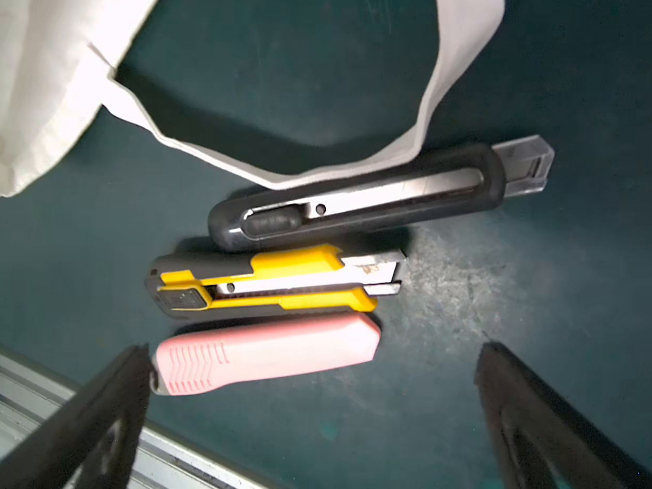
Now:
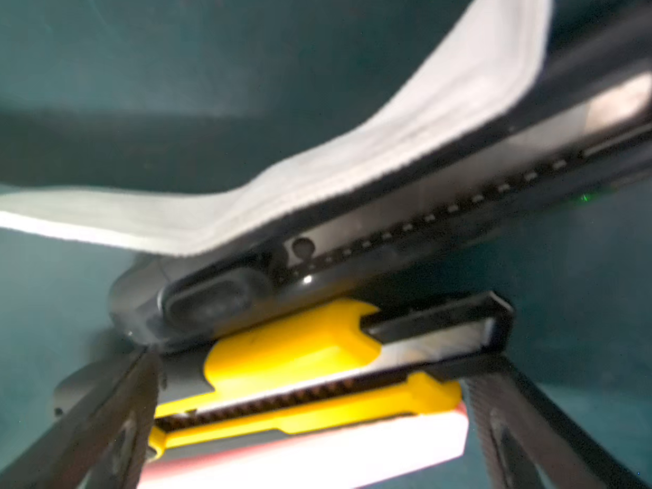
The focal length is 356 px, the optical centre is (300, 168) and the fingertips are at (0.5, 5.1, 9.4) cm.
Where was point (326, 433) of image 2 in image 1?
[303, 310]
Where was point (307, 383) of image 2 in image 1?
[299, 284]
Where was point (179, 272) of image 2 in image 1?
[260, 203]
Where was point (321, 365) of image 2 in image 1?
[311, 266]
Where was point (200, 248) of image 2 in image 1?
[280, 188]
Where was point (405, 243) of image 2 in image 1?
[367, 216]
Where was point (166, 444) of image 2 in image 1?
[212, 304]
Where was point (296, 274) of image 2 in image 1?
[313, 221]
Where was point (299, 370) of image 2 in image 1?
[300, 267]
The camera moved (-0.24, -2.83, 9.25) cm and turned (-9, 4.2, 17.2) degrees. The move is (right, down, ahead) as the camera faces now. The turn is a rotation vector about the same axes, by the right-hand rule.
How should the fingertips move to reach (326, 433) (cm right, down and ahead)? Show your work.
Match in image 1: (303, 310)
Lens distortion: small
Corrected for the turn = (303, 310) rotated by (9, -4.2, -17.2) degrees = (309, 246)
Parallax in y = 246 - 433 = -187 px
Pixels from centre = 246 - 168 = 78 px
Depth = (focal length * move down - pixels from centre * move ahead) / parallax = (356 * (-2.83) - 78 * 9.25) / (-187) = (-1007.48 - 721.5) / (-187) = -1728.98 / (-187) = 9.2 cm
Right of the camera ~ 0.7 cm
Down from the camera ~ 6.4 cm
Offset = (right, down, depth) - fingertips = (0.7, 6.4, 9.2) - (0.5, 5.1, 9.4) = (0.2, 1.3, -0.2) cm
If I closed now, would that point be between the fingertips? maybe
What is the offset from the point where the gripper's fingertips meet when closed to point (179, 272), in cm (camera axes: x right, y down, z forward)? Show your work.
Match in image 1: (260, 203)
Lens distortion: small
Corrected for the turn = (260, 203) rotated by (9, -4.2, -17.2) degrees = (238, 162)
Parallax in y = 162 - 272 = -110 px
Pixels from centre = 162 - 168 = -6 px
Depth = (focal length * move down - pixels from centre * move ahead) / parallax = (356 * (-2.83) - (-6) * 9.25) / (-110) = (-1007.48 - (-55.5)) / (-110) = -951.98 / (-110) = 8.7 cm
Right of the camera = (x - centre x) * depth / focal length = (179 - 300) * 8.7 / 356 = -3.0 cm
Down from the camera = (y - centre y) * depth / focal length = (272 - 168) * 8.7 / 356 = 2.5 cm
Offset = (right, down, depth) - fingertips = (-3.0, 2.5, 8.7) - (0.5, 5.1, 9.4) = (-3.5, -2.6, -0.7) cm
If I closed now, would that point be between the fingertips? no
